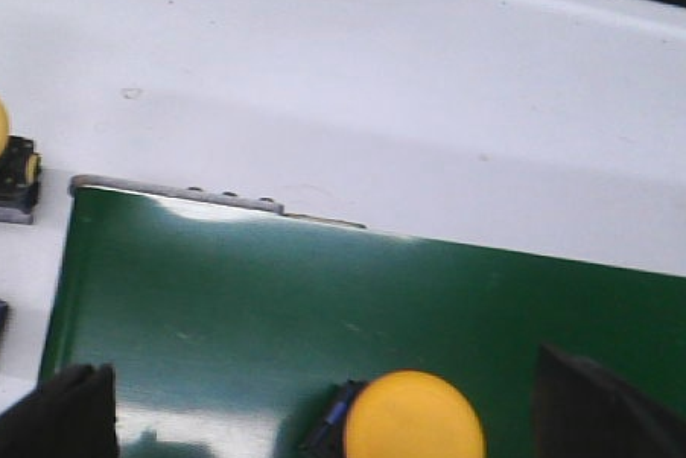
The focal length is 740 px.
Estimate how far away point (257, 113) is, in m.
0.374
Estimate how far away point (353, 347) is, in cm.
27.8
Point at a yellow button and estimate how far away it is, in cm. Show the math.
Pixel: (416, 437)
Edge pixels: (344, 446), (484, 446)
Apparent size = 484 - 344 = 140 px
True size: about 3.5 cm
Distance from the camera = focal length * true size / apparent size = 740 * 3.5 / 140 = 18.5 cm
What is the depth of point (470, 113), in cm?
39.5
